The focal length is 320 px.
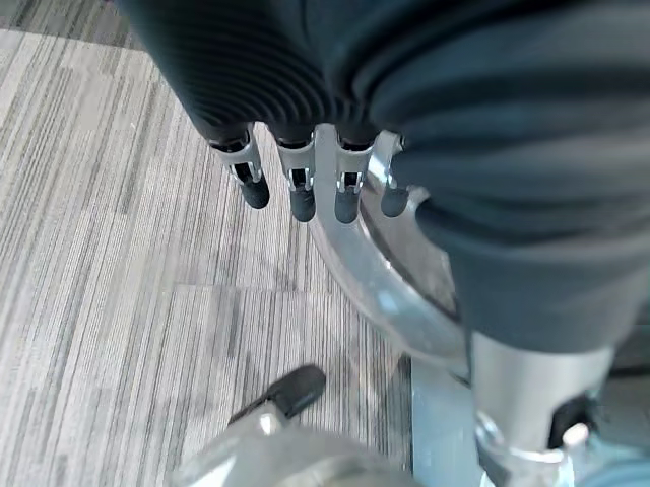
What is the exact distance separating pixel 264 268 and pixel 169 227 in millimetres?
192

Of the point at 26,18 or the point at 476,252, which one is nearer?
the point at 476,252

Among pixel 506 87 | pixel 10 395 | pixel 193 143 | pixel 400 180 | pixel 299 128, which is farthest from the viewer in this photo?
pixel 193 143

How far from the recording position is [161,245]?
0.589 meters

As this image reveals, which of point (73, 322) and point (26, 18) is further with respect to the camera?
point (26, 18)

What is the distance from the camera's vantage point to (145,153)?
63.6 cm

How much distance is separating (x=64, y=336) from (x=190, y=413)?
237 millimetres

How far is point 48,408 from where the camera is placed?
480 mm

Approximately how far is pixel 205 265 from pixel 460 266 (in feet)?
1.936

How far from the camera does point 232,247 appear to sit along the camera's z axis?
61.7 cm

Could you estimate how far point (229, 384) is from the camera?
545mm

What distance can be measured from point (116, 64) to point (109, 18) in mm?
135

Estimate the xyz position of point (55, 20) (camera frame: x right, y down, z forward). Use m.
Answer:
(-0.606, -0.527, 0.685)

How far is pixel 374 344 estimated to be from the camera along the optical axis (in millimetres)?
625

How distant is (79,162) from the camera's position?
60.3cm

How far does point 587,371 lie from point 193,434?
22.95 inches

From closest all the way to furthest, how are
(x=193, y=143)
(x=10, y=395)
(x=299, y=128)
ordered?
1. (x=299, y=128)
2. (x=10, y=395)
3. (x=193, y=143)

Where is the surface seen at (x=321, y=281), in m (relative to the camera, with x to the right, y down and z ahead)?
(-0.022, 0.041, 0.637)

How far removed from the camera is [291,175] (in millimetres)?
149

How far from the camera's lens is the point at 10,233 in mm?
541

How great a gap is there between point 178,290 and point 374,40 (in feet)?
1.973

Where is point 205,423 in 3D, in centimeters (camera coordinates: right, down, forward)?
(-20.6, 26.5, 52.0)
